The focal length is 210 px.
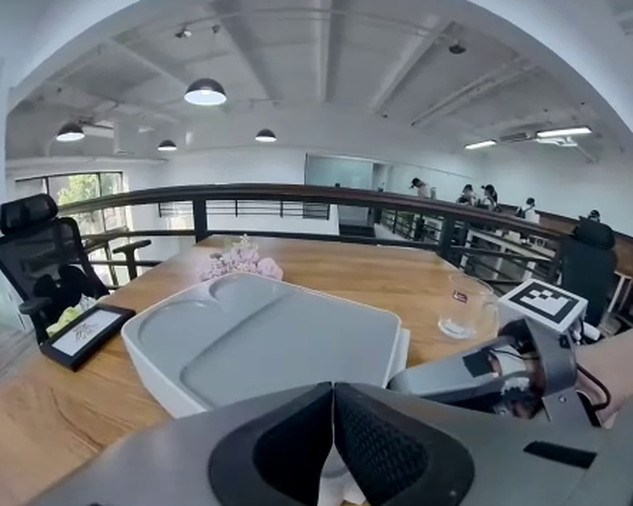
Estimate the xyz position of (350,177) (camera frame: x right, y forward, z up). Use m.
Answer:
(0.900, 5.661, 2.023)

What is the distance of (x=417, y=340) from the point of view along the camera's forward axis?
0.319 meters

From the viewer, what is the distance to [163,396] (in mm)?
158

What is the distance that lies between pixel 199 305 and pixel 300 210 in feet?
19.232

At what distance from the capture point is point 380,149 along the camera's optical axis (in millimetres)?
5242

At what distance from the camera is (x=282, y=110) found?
4.764 metres

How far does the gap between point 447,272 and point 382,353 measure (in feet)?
2.100

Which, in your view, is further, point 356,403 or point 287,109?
point 287,109

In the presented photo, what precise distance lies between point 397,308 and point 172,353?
1.320ft

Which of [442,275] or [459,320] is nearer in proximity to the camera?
[459,320]

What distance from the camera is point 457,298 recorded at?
315mm

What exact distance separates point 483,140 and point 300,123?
197.42 inches

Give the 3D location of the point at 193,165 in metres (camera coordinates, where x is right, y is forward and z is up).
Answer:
(-3.249, 5.235, 2.396)

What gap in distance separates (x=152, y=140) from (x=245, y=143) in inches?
96.29

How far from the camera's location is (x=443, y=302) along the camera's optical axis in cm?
45.7

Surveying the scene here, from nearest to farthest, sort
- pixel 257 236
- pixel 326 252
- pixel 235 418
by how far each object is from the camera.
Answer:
1. pixel 235 418
2. pixel 326 252
3. pixel 257 236

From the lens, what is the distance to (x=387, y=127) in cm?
501.7

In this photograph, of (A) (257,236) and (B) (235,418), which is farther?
(A) (257,236)

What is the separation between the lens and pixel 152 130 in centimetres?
441.4

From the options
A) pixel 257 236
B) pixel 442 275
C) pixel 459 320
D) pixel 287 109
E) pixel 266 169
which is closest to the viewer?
pixel 459 320

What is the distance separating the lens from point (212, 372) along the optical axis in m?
0.145

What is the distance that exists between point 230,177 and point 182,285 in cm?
576.4

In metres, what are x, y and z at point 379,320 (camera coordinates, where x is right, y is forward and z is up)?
(0.071, 0.228, -0.076)
